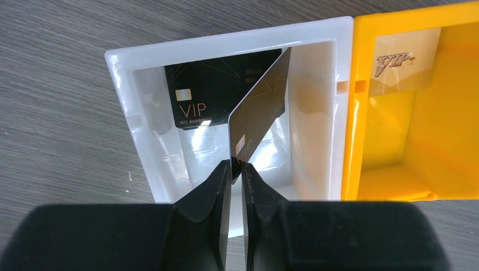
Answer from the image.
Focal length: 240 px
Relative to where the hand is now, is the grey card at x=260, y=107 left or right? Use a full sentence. Compared with the jaws, the grey card at x=260, y=107 is off to the right.
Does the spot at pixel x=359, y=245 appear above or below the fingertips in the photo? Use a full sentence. In the photo, the spot at pixel x=359, y=245 is below the fingertips.
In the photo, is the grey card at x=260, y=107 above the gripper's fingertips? Yes.
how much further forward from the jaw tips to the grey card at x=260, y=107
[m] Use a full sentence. Projected onto the approach axis, the distance from the fingertips to the grey card at x=260, y=107 comes to 0.03 m.
